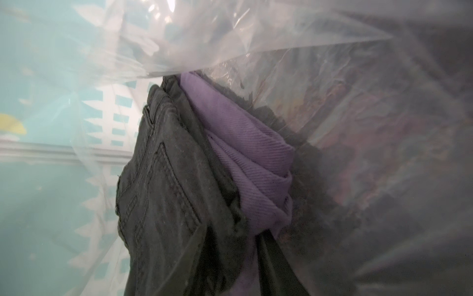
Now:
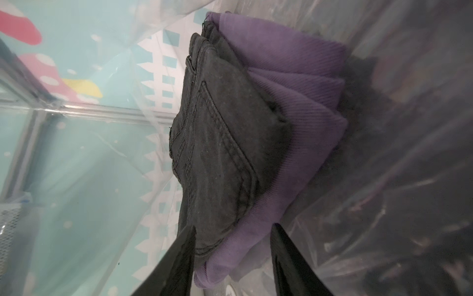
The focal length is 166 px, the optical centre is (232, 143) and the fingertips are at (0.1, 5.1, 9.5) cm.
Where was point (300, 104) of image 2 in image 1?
[255, 199]
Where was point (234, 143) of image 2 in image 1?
[200, 225]
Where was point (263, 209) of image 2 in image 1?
out of view
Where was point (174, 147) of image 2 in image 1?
[122, 202]
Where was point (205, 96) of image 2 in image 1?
[164, 161]
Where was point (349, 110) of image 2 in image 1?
[302, 198]
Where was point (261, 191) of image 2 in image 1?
[225, 288]
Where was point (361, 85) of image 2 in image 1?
[310, 178]
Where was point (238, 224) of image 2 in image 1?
out of view
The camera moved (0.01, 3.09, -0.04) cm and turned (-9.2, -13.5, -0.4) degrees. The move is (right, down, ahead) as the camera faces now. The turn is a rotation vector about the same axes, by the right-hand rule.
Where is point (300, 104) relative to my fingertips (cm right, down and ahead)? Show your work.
In image 1: (255, 199)
Lens distortion: small, but non-square pixels can throw off triangulation
Depth by eye ≈ 8.0 cm
Right of the camera ≈ 3.3 cm
Down from the camera ≈ -1.7 cm
From the fingertips = (right, down, depth) − fingertips = (3.3, -1.7, 8.0) − (0.1, 5.1, 9.5) = (3.2, -6.8, -1.5) cm
Between the fingers? no
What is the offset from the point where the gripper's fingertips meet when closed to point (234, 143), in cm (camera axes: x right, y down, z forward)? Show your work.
In image 1: (200, 225)
Lens distortion: small, but non-square pixels can throw off triangulation
Depth by eye ≈ 10.4 cm
Right of the camera = (x − centre x) × depth / focal length = (234 − 232) × 10.4 / 166 = 0.1 cm
Down from the camera = (y − centre y) × depth / focal length = (143 − 143) × 10.4 / 166 = 0.0 cm
From the fingertips = (right, down, depth) − fingertips = (0.1, 0.0, 10.4) − (0.1, 5.1, 9.5) = (0.0, -5.1, 0.9) cm
Between the fingers? no
